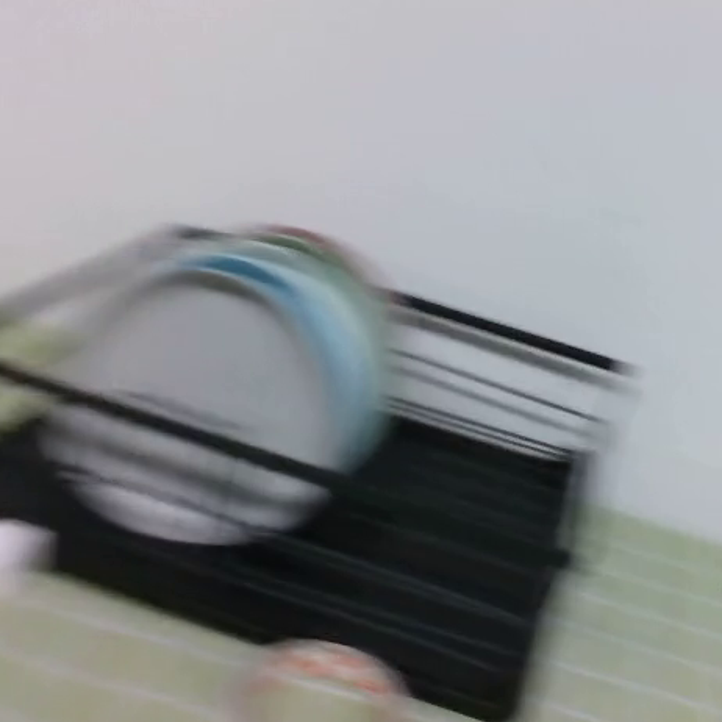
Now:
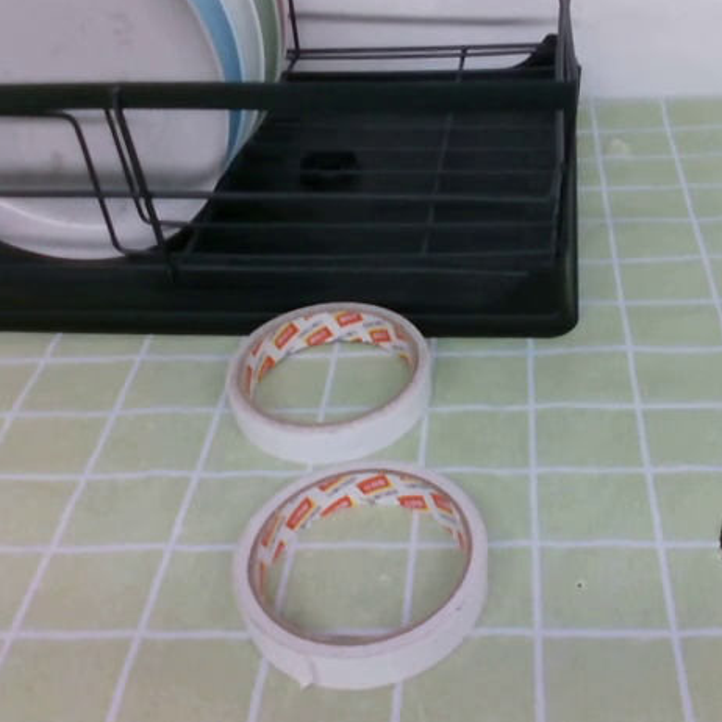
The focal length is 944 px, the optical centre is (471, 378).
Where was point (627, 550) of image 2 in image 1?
out of view
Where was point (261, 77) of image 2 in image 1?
[363, 444]
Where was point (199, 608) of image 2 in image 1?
out of view
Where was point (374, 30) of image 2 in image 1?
[451, 398]
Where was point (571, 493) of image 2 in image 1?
out of view
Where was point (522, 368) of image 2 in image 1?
out of view
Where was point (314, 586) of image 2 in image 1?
out of view
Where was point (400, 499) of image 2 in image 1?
out of view
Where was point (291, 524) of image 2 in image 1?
out of view
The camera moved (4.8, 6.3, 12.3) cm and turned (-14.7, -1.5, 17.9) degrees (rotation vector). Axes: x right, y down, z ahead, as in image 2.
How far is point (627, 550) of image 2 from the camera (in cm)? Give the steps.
Same point in image 1: out of view, so can't triangulate
Depth by eye ≈ 37.7 cm
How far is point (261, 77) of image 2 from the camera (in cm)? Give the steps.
Same point in image 1: (363, 444)
Lens distortion: small
With the camera's turn undone = (363, 444) rotated by (14.7, 1.5, -17.9) degrees = (374, 231)
Parallax in y = 231 - 77 = 154 px
Pixels from centre = 231 - 378 = -147 px
Depth = (focal length × move down - pixels from centre × move ahead) / parallax = (944 × 6.3 - (-147) × 12.3) / 154 = (5947.2 - (-1808.1)) / 154 = 7755.3 / 154 = 50.4 cm
